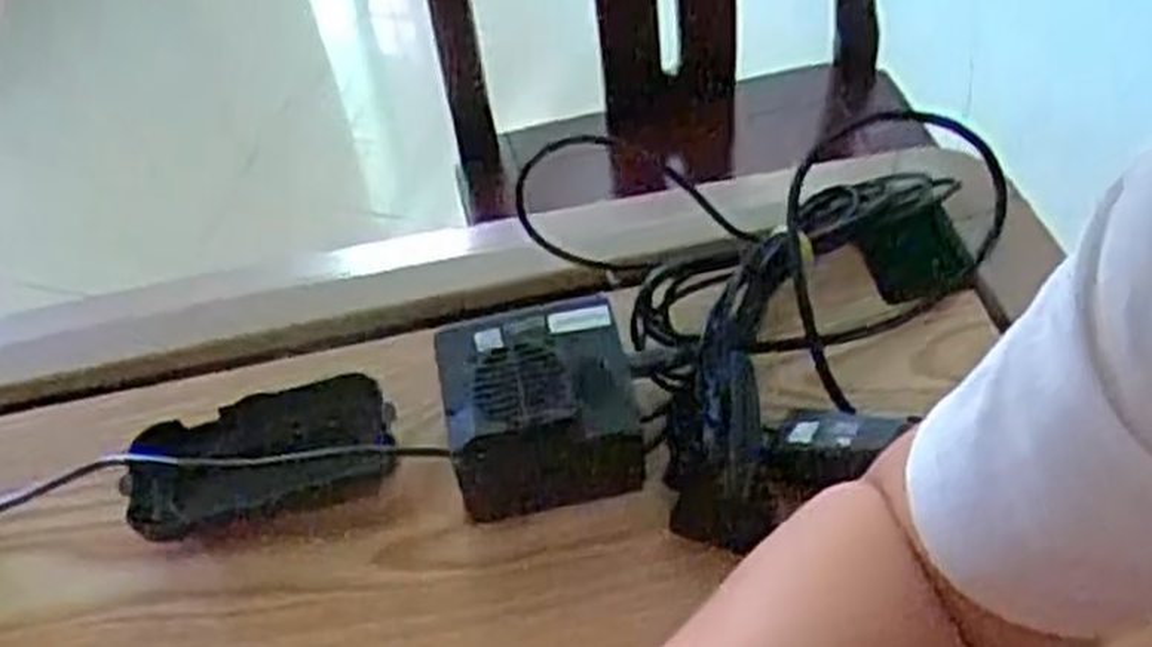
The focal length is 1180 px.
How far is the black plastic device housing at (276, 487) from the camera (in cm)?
49.6
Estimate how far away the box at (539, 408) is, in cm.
49.1
